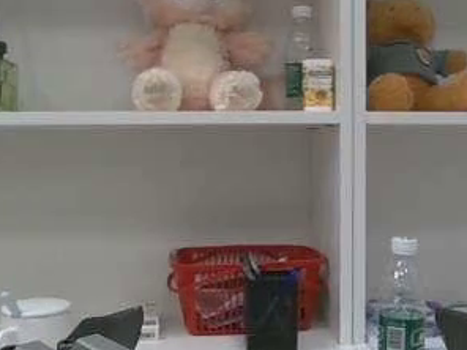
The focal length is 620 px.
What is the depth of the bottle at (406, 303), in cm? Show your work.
Real span: about 5.3 cm
Edges: (381, 303), (423, 303)
Span in pixels = 423 - 381 = 42 px
Distance from the camera = focal length * real span / span in pixels = 620 * 5.3 / 42 = 78.2 cm
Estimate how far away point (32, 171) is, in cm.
109.3
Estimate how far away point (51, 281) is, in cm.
110.8
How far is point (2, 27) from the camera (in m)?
1.075
